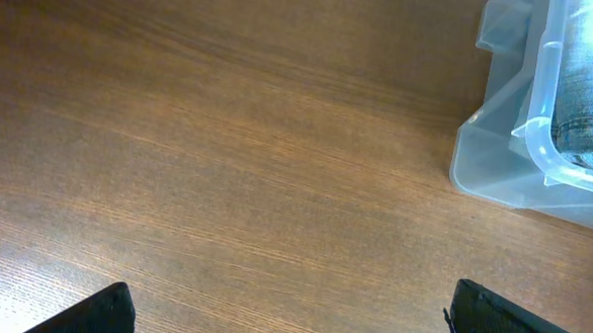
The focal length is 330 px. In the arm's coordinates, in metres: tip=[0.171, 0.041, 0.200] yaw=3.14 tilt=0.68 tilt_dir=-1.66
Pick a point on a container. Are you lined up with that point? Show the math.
Container: pixel (511, 170)
Spot straight below the gripper: (278, 269)
Offset right in the picture: about 0.175 m
Offset up in the picture: about 0.077 m
Picture right, in the arm's axes = (cos(yaw), sin(yaw)) = (cos(3.14), sin(3.14)) = (-1.000, 0.002)
Picture up, in the arm's axes = (-sin(yaw), cos(yaw)) = (-0.002, -1.000)
Move = offset right * picture right + offset up * picture up = 0.175 * (-1.000, 0.002) + 0.077 * (-0.002, -1.000) = (-0.175, -0.077) m
New position = tip + move = (0.171, 0.041) + (-0.175, -0.077) = (-0.004, -0.036) m
Length of the move = sqrt((-0.175)^2 + (-0.077)^2) = 0.191 m
Lined up (within 0.02 m)? 0.191 >= 0.02, so no
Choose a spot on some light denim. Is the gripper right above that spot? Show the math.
Light denim: pixel (585, 117)
Spot straight below the gripper: (278, 269)
Offset right in the picture: about 0.185 m
Offset up in the picture: about 0.097 m
Picture right, in the arm's axes = (cos(yaw), sin(yaw)) = (cos(3.14), sin(3.14)) = (-1.000, 0.002)
Picture up, in the arm's axes = (-sin(yaw), cos(yaw)) = (-0.002, -1.000)
Move = offset right * picture right + offset up * picture up = 0.185 * (-1.000, 0.002) + 0.097 * (-0.002, -1.000) = (-0.185, -0.097) m
New position = tip + move = (0.171, 0.041) + (-0.185, -0.097) = (-0.014, -0.056) m
Length of the move = sqrt((-0.185)^2 + (-0.097)^2) = 0.209 m
Lined up (within 0.02 m)? 0.209 >= 0.02, so no
